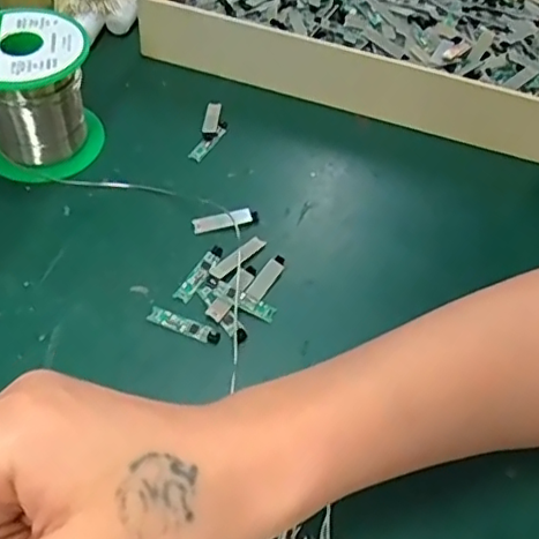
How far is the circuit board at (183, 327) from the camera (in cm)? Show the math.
Edges: (149, 313), (219, 340)
Real size ≈ 3.6 cm
Size in the image = sqrt((219 - 149)^2 + (340 - 313)^2) = 75 px
Focal length ≈ 660 px
Distance from the camera = focal length * real size / size in the image = 660 * 3.6 / 75 = 31.7 cm
